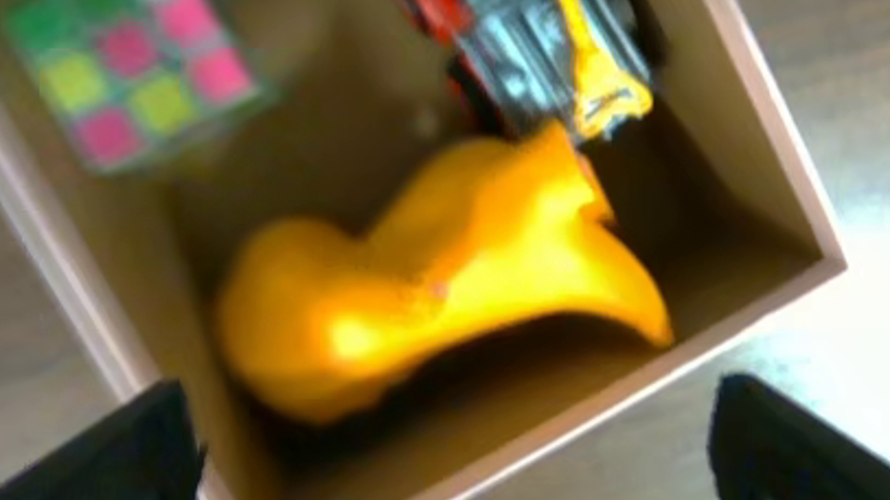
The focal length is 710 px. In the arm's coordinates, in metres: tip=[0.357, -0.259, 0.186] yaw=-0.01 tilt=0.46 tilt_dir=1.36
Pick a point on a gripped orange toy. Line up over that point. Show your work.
Gripped orange toy: at (492, 251)
Going straight down, the gripper lands at: (420, 276)
Offset right in the image ≈ 0.020 m
Offset up in the image ≈ 0.008 m
Image right, in the arm's axes = (cos(yaw), sin(yaw)) = (cos(-0.01), sin(-0.01)) = (1.000, -0.010)
Image up, in the arm's axes = (-sin(yaw), cos(yaw)) = (0.010, 1.000)
Move = offset right × image right + offset up × image up = 0.020 × (1.000, -0.010) + 0.008 × (0.010, 1.000) = (0.020, 0.008) m
New position = tip + move = (0.357, -0.259) + (0.020, 0.008) = (0.377, -0.251) m
Distance to move = √(0.020² + 0.008²) = 0.022 m
Lined up before the move (within 0.02 m)? 0.022 ≥ 0.02, so no
